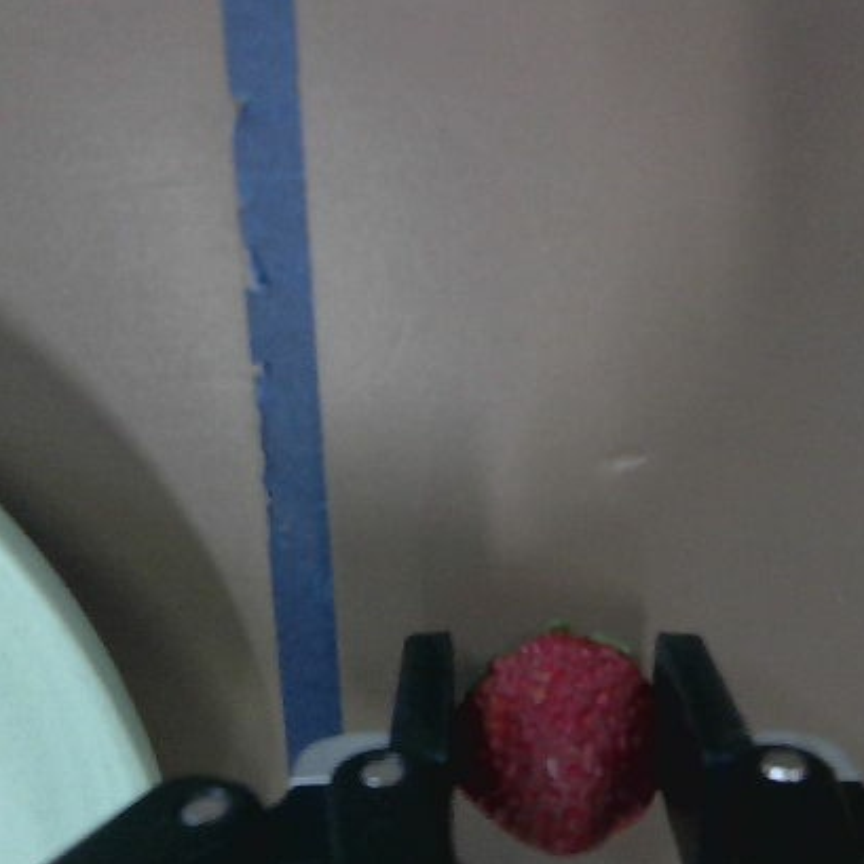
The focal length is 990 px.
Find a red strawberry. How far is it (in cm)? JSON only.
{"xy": [556, 721], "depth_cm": 13.8}
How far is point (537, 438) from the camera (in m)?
0.147
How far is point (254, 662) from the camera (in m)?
0.159
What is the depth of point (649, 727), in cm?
14.2
